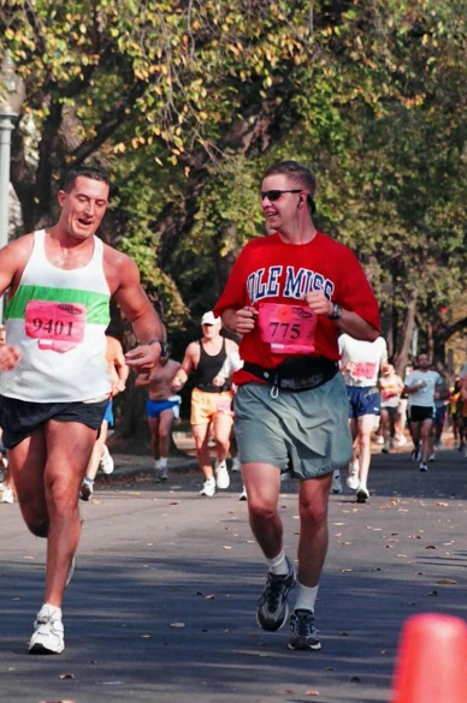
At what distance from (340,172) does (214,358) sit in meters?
26.7

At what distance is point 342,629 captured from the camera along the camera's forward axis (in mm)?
16512

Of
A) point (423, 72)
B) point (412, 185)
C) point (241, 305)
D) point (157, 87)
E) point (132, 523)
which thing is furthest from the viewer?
point (412, 185)

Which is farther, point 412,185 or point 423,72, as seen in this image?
point 412,185

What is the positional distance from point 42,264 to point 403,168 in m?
52.8

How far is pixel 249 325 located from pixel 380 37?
35337 millimetres

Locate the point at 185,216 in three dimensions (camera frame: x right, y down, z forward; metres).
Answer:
(-0.78, -2.22, 59.64)

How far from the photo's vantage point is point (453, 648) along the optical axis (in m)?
5.84

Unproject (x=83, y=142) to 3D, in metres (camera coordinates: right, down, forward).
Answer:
(-2.07, -2.89, 49.91)

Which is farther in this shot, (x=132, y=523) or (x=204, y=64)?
(x=204, y=64)

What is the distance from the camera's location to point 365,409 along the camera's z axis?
39071 mm

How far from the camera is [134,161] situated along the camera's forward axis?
6460cm

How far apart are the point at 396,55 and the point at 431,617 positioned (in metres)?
49.5

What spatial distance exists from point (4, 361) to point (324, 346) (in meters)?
1.72

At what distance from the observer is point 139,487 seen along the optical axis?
145ft

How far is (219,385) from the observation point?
3922 cm

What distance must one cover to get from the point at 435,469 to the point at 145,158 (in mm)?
8102

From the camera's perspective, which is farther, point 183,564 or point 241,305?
point 183,564

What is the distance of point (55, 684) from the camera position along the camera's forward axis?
13065 millimetres

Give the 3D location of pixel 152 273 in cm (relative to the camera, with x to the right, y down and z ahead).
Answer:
(-128, -123, 5687)

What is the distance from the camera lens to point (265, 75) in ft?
158

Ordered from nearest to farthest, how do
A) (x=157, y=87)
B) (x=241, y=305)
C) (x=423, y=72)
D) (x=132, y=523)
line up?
(x=241, y=305), (x=132, y=523), (x=157, y=87), (x=423, y=72)

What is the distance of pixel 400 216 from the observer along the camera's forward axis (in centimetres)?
7823
